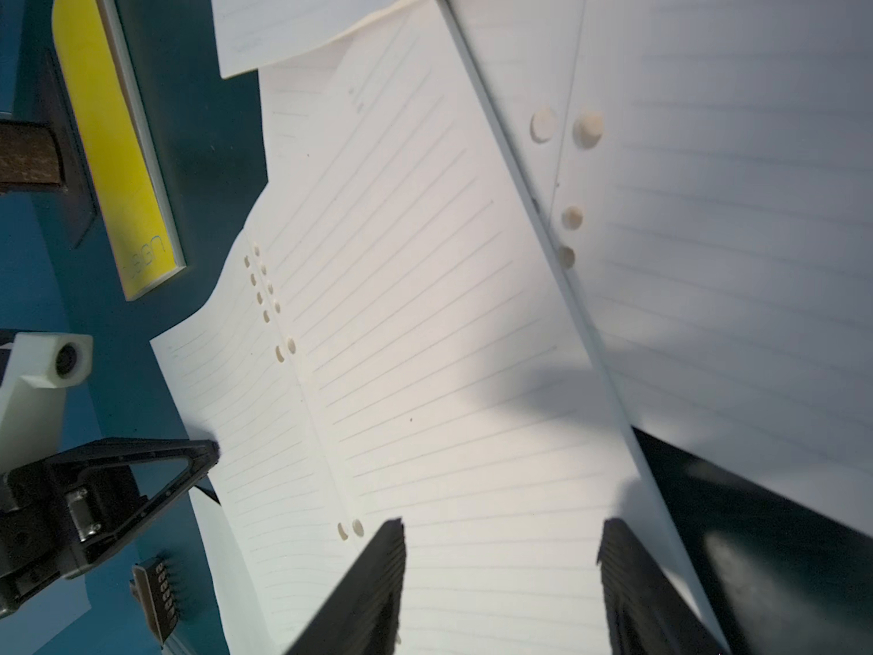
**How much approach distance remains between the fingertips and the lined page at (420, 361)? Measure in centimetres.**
5.9 cm

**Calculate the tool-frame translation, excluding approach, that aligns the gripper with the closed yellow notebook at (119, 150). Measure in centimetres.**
left by 27.2 cm; up by 7.3 cm

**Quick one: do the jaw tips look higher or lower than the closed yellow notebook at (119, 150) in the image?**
lower

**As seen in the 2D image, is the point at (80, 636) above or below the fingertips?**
below

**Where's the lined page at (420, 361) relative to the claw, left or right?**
left

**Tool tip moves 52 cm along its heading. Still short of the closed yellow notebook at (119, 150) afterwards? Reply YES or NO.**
NO

